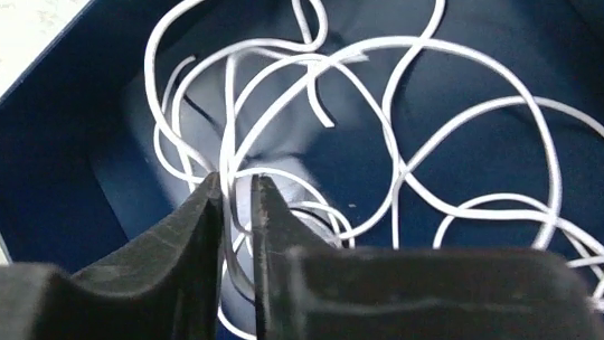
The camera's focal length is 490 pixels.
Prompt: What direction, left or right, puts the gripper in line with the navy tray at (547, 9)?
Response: Right

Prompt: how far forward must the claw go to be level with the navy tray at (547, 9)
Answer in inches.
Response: 1.3 inches

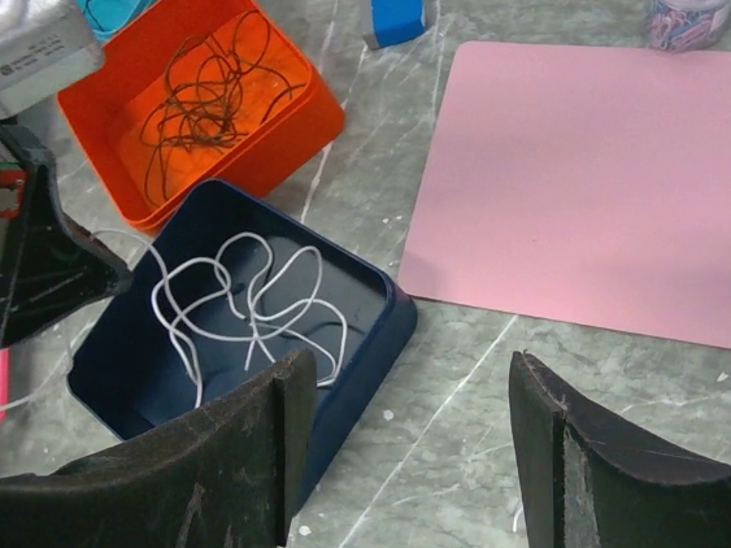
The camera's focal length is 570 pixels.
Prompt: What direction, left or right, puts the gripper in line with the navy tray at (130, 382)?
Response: Left

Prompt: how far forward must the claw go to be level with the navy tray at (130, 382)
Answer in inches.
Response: 5.7 inches

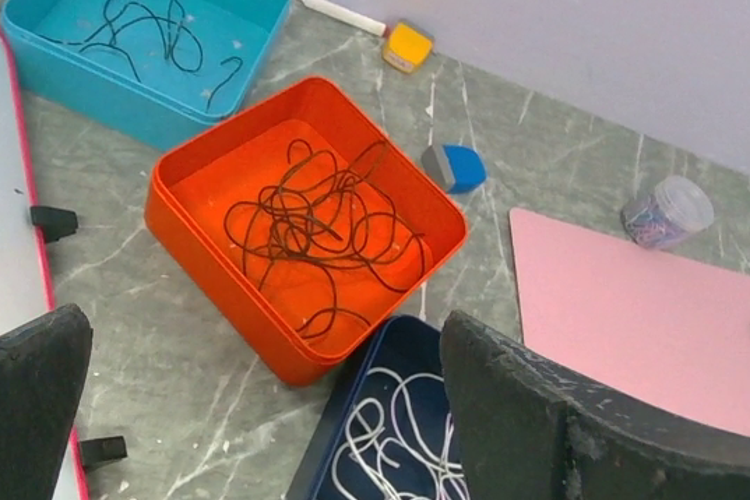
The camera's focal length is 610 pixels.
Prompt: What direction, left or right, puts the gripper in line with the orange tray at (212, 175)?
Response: Left

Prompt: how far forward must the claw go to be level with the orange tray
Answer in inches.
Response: 10.6 inches

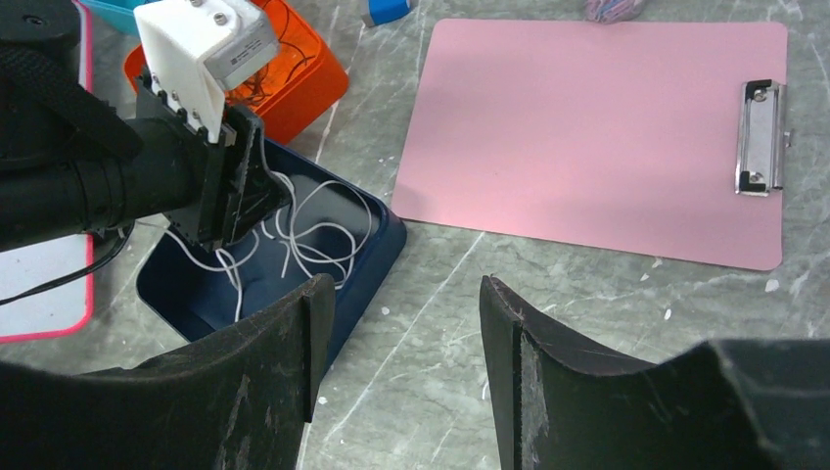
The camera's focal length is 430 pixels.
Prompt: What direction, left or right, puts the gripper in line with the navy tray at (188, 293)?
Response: Left

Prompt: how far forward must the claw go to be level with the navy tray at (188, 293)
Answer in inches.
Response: 5.7 inches

